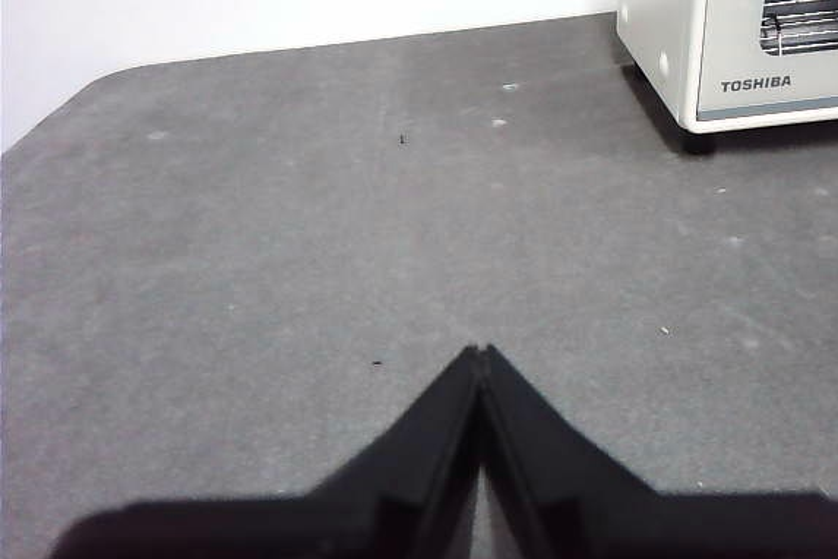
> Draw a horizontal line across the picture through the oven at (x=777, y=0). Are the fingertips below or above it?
Below.
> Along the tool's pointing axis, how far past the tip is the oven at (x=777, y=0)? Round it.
28 cm.
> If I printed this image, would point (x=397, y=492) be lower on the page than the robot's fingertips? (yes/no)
Yes.
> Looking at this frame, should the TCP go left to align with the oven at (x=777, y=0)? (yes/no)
No.
